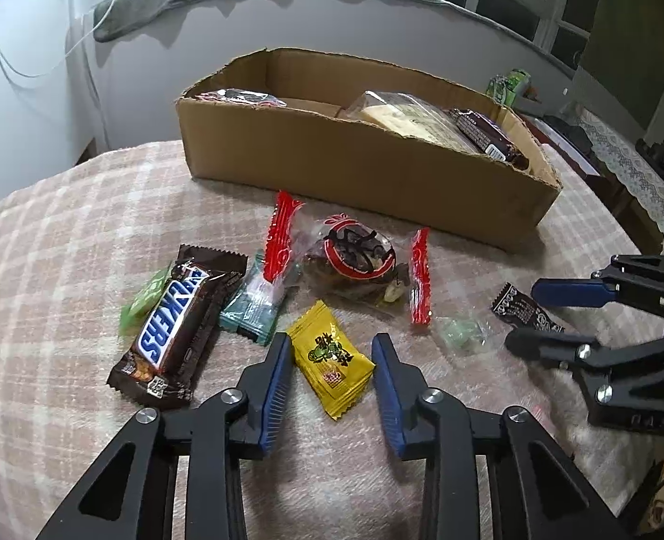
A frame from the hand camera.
> Compute the depth of the yellow candy packet at (330, 361) in camera coordinates. Answer in a sentence.
The camera is 4.6 inches from the yellow candy packet at (330, 361).
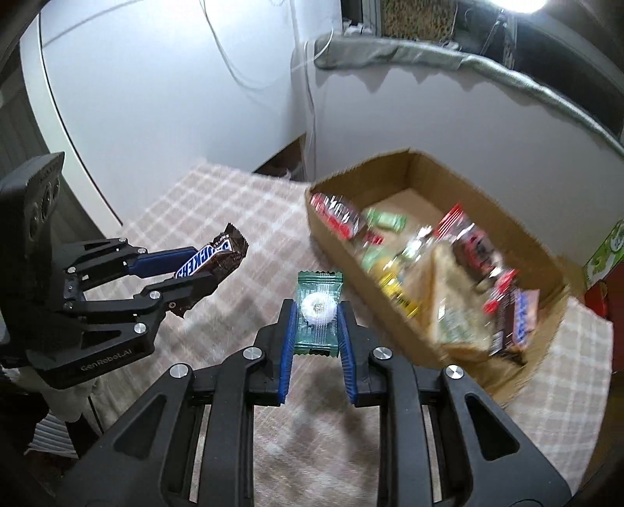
> Compute the depth of the spot at (259, 84) in camera coordinates. Answer in a sentence.
The camera is 19.5 inches from the spot at (259, 84).
